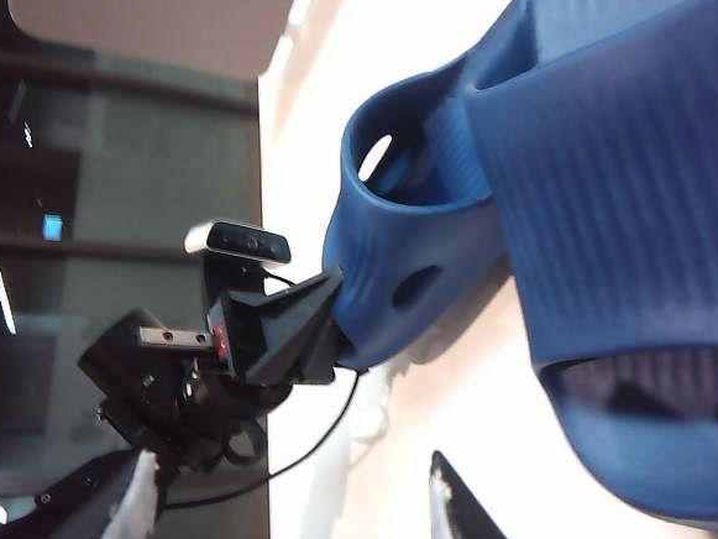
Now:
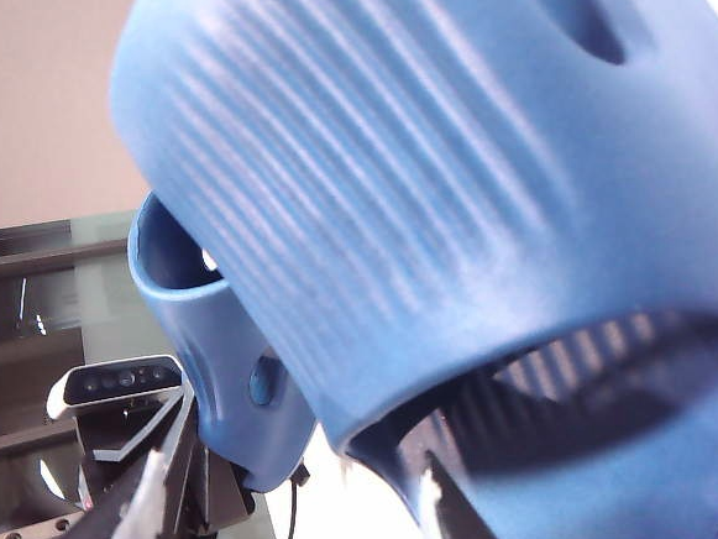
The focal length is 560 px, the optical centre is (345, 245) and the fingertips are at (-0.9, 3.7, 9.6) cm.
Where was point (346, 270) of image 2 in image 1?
[647, 263]
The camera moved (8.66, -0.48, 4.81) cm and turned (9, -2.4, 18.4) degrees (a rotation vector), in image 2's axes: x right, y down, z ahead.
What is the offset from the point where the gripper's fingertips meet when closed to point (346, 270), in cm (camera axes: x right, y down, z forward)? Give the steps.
Match in image 1: (647, 263)
Lens distortion: small
Corrected for the turn = (647, 263) rotated by (-9, 2.4, -18.4) degrees = (683, 248)
Disparity in x = 683 - 346 = 337 px
Pixels from centre = 683 - 345 = 338 px
Depth = (focal length * move right - pixels from centre * move ahead) / disparity = (560 * 8.66 - 338 * 4.81) / 337 = (4849.6 - 1625.78) / 337 = 3223.82 / 337 = 9.6 cm
Right of the camera = (x - centre x) * depth / focal length = (346 - 345) * 9.6 / 560 = 0.0 cm
Down from the camera = (y - centre y) * depth / focal length = (270 - 245) * 9.6 / 560 = 0.4 cm
Offset = (right, down, depth) - fingertips = (0.0, 0.4, 9.6) - (-0.9, 3.7, 9.6) = (0.9, -3.3, 0.0) cm
Would closing now pinch that exact spot? no
